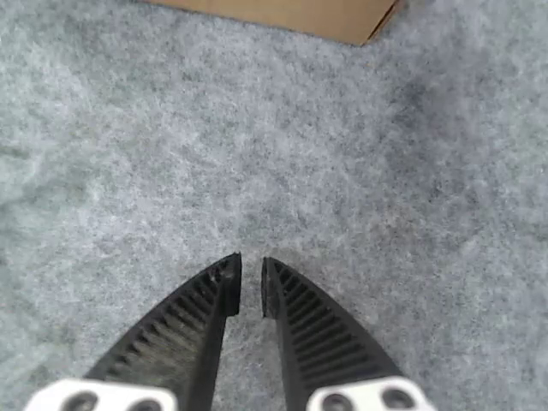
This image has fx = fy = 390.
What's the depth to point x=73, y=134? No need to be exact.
Approximately 14 centimetres
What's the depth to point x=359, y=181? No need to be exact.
Approximately 15 centimetres
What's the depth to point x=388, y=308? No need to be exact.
Approximately 15 centimetres
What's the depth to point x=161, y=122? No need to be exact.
Approximately 15 centimetres
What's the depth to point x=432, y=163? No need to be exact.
Approximately 16 centimetres
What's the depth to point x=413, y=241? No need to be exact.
Approximately 15 centimetres
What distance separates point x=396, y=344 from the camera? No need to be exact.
Approximately 15 centimetres
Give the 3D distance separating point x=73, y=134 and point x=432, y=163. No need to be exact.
Approximately 14 centimetres
